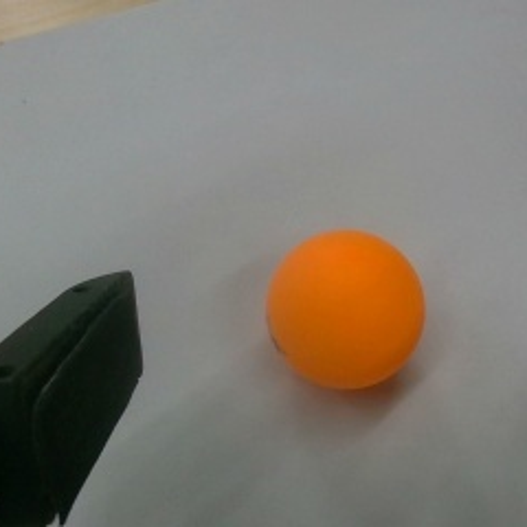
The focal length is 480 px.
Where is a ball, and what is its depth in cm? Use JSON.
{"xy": [345, 308], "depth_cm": 10.7}
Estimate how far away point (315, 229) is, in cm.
16.4
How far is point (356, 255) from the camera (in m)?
0.11
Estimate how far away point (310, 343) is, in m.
0.11
